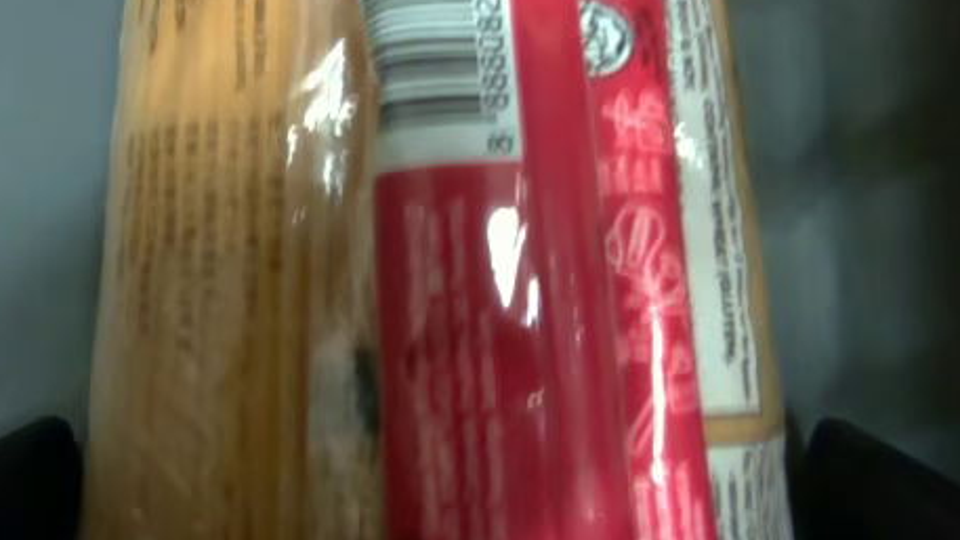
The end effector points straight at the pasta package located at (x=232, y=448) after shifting 1.9 centimeters left and 2.1 centimeters up.
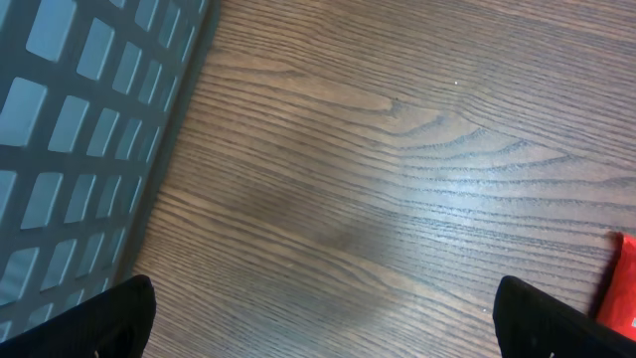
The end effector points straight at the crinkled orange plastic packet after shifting 19.5 centimeters right and 9.8 centimeters down.
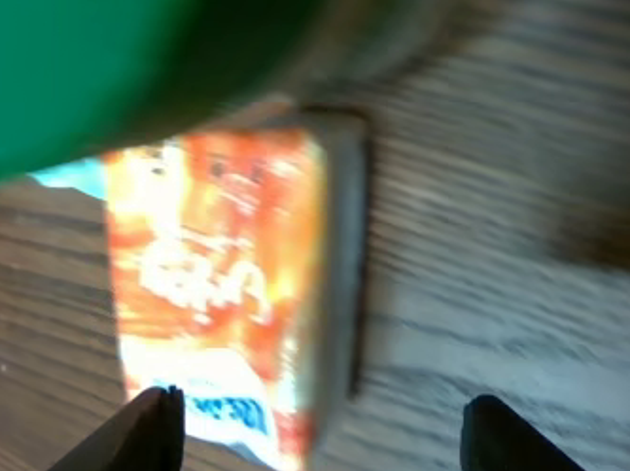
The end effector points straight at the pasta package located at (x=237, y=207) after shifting 1.6 centimeters left and 2.3 centimeters up.
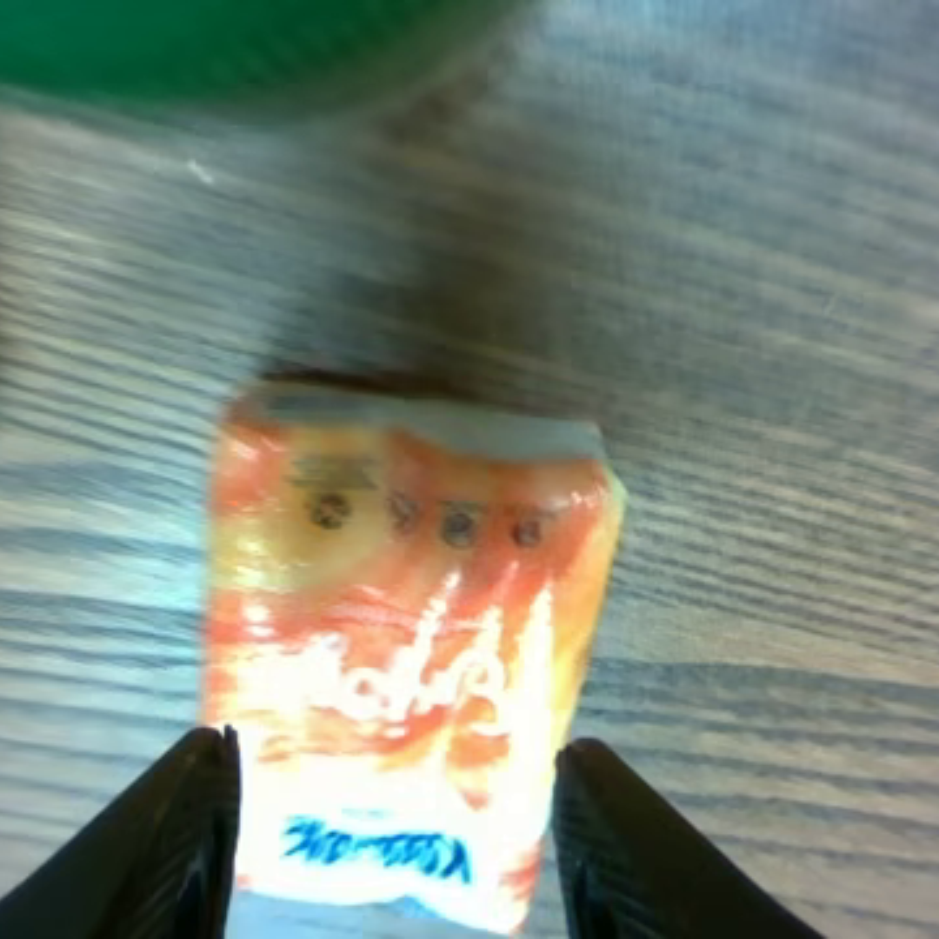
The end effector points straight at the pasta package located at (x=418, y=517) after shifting 0.3 centimeters right and 2.2 centimeters up.
